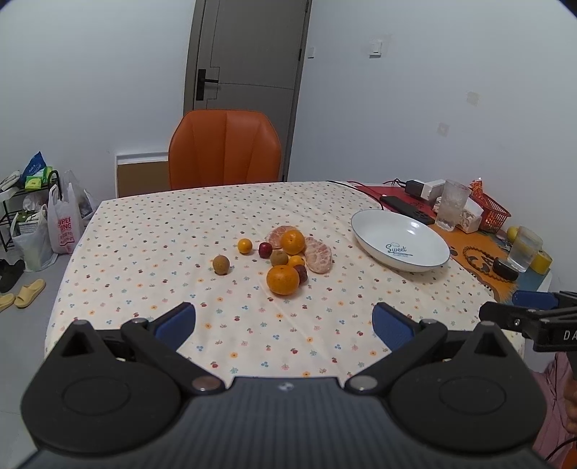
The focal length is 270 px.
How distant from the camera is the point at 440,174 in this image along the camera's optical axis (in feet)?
3.176

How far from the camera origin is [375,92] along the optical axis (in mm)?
1202

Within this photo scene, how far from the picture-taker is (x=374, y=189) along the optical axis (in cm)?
81.0

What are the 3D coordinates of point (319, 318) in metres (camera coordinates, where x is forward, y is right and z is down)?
(0.322, 0.042, 0.096)

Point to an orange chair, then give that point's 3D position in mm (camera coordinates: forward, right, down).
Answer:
(225, 150), at (1096, -256, -393)

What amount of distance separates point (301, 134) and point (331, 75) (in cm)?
55.4

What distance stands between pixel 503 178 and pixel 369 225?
0.664 meters

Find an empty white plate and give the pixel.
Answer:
[399,253]

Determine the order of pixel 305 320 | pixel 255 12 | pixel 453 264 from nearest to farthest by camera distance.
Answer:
pixel 305 320 → pixel 453 264 → pixel 255 12

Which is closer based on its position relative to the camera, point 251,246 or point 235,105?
point 251,246

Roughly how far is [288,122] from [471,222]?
1.736m

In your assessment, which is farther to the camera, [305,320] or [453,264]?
[453,264]

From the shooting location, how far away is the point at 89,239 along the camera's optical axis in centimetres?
39.2

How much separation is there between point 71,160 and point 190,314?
204.9 cm

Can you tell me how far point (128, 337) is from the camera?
0.249 ft

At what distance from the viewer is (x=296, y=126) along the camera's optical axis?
200.1 centimetres

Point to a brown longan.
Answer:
(221, 264)

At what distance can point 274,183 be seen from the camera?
0.721 meters

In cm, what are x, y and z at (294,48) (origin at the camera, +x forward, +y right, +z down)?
(168.3, 7.4, -148.7)

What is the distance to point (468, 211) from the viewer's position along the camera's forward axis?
62.6cm
